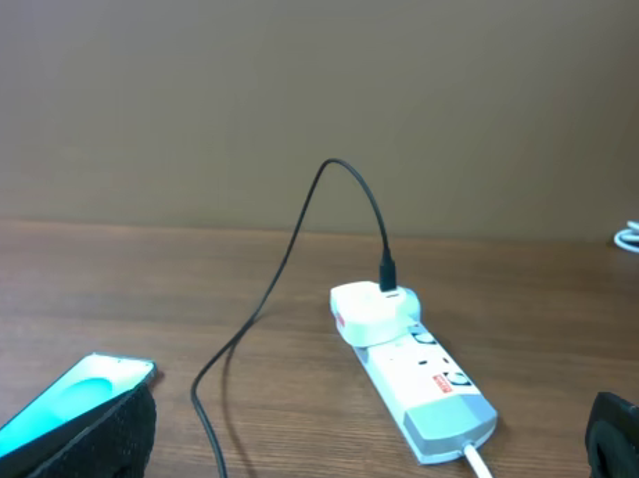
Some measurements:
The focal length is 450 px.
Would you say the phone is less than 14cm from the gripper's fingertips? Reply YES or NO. NO
